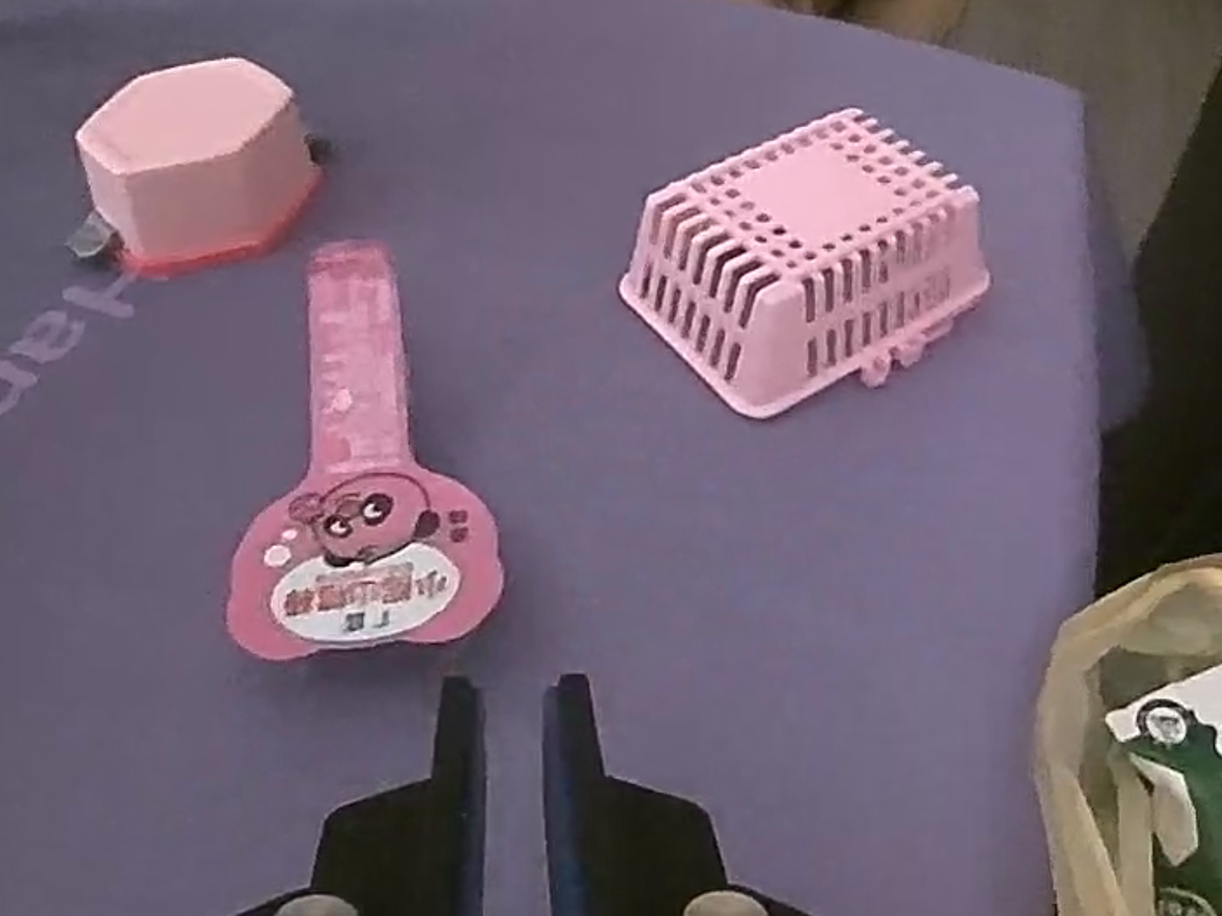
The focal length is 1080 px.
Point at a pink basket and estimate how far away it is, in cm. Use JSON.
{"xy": [826, 252], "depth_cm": 22.6}
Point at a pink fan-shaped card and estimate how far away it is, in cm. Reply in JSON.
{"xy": [381, 543], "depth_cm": 19.8}
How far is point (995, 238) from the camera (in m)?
0.282
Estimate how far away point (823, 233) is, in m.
0.230
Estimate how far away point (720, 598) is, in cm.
20.9
